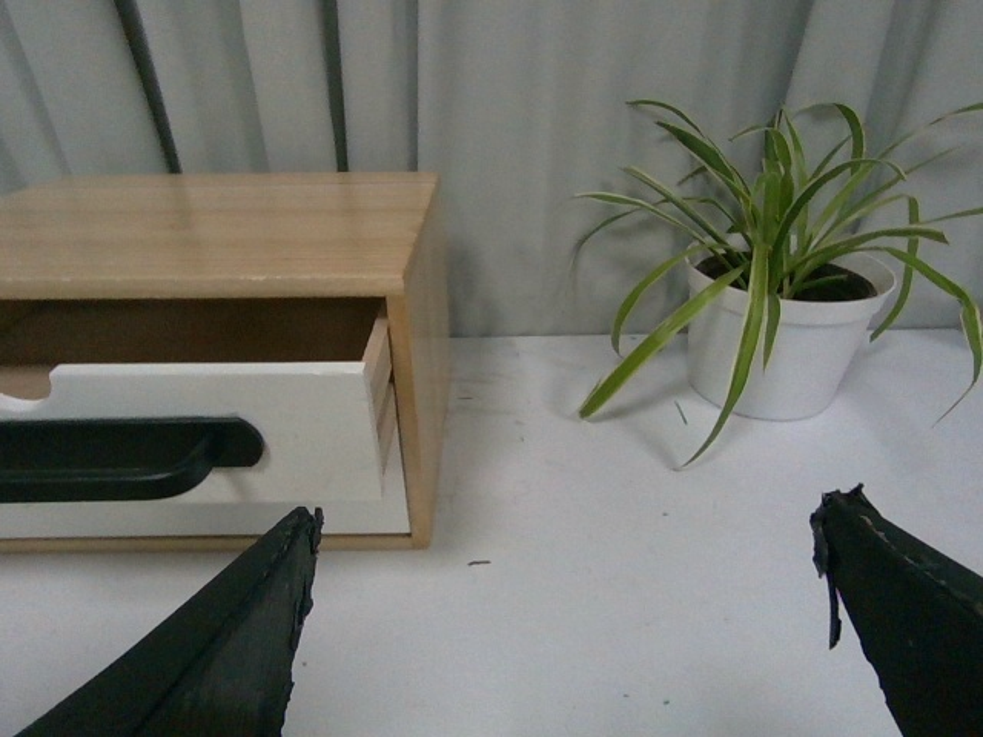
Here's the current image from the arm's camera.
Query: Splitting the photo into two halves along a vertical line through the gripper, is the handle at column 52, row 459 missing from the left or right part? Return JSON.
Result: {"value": "right"}
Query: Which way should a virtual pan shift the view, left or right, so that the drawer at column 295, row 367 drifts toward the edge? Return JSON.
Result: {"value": "right"}
